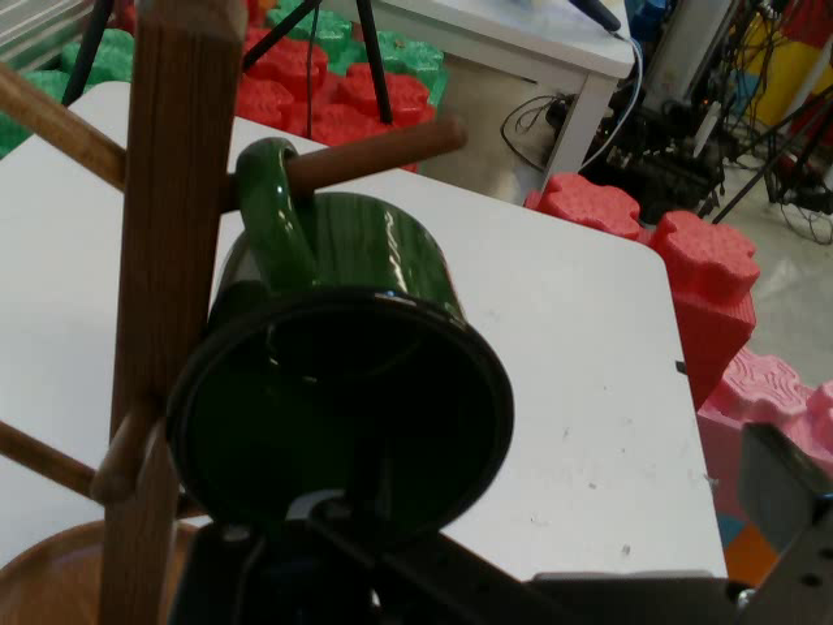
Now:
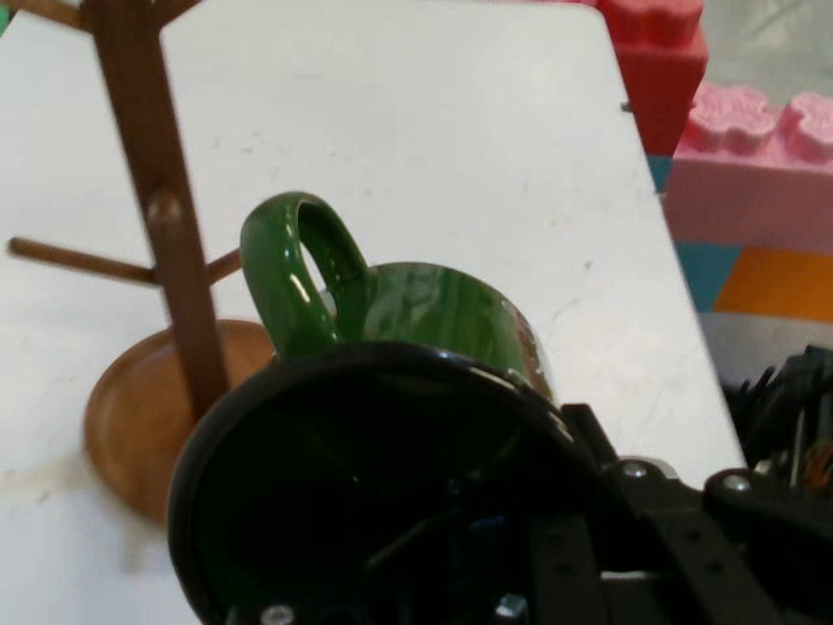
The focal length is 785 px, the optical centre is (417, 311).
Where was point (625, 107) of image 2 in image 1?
[680, 367]
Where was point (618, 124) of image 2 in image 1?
[672, 385]
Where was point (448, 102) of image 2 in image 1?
[493, 312]
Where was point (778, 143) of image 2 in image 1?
[805, 426]
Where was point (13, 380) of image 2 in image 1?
out of view
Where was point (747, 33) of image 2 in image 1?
[768, 295]
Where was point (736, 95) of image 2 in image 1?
[768, 366]
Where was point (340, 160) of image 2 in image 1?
hidden
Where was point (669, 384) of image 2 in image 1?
out of view
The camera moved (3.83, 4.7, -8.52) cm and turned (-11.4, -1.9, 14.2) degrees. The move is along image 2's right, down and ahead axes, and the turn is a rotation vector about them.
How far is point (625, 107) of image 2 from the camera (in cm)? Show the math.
In image 1: (680, 367)
Lens distortion: small
Corrected for the turn = (680, 367) rotated by (11.4, 1.9, -14.2) degrees = (699, 140)
Parallax in x = 699 - 625 = 74 px
Pixels from centre = 699 - 417 = 282 px
Depth = (focal length * move right - pixels from centre * move ahead) / parallax = (785 * 3.83 - 282 * (-8.52)) / 74 = (3006.55 - (-2402.64)) / 74 = 5409.19 / 74 = 73.1 cm
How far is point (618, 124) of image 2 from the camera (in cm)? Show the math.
In image 1: (672, 385)
Lens distortion: small
Corrected for the turn = (672, 385) rotated by (11.4, 1.9, -14.2) degrees = (694, 160)
Parallax in x = 694 - 618 = 76 px
Pixels from centre = 694 - 417 = 277 px
Depth = (focal length * move right - pixels from centre * move ahead) / parallax = (785 * 3.83 - 277 * (-8.52)) / 76 = (3006.55 - (-2360.04)) / 76 = 5366.59 / 76 = 70.6 cm
